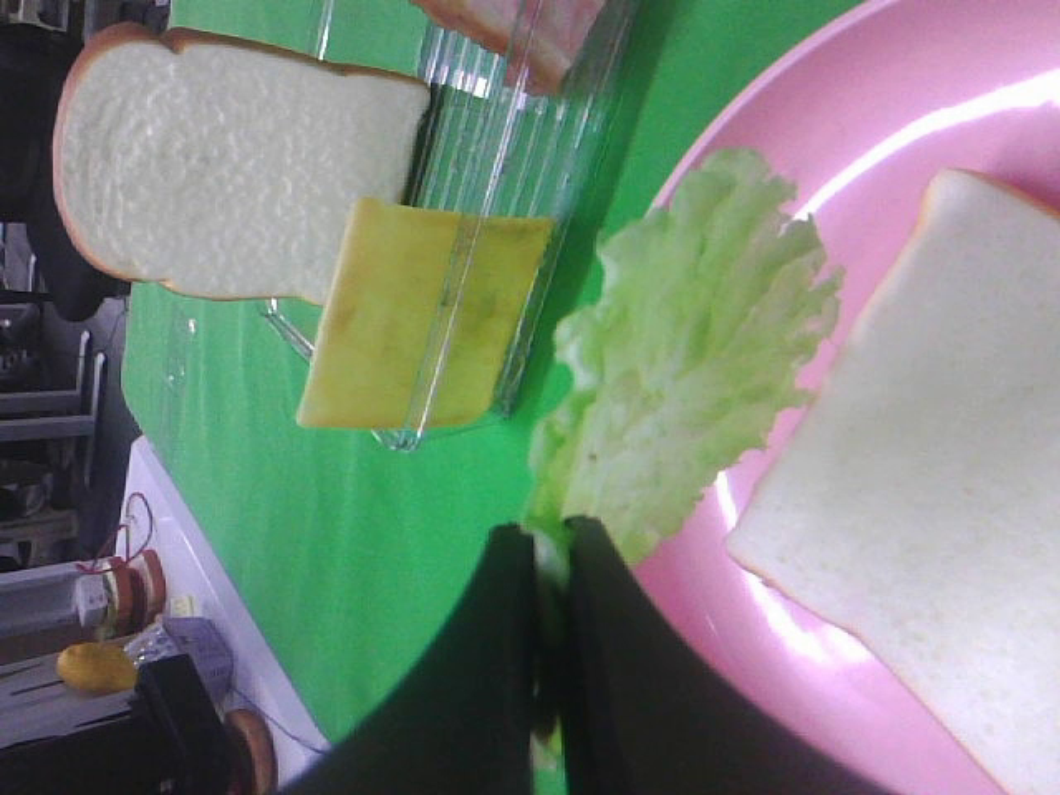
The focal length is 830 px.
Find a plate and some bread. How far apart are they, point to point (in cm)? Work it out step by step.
Plate: at (906, 90), depth ~ 19.2 cm
Bread: at (219, 156), depth ~ 30.8 cm
Offset across the image ~ 20.1 cm
Depth offset = 30.8 - 19.2 = 11.6 cm
Straight-line distance = sqrt(offset across the image**2 + depth offset**2) = sqrt(20.1**2 + 11.6**2) = 23.2 cm
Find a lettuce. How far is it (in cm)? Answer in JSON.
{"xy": [713, 313], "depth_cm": 12.3}
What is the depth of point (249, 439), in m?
0.484
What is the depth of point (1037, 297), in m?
0.160
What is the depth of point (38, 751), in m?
0.457
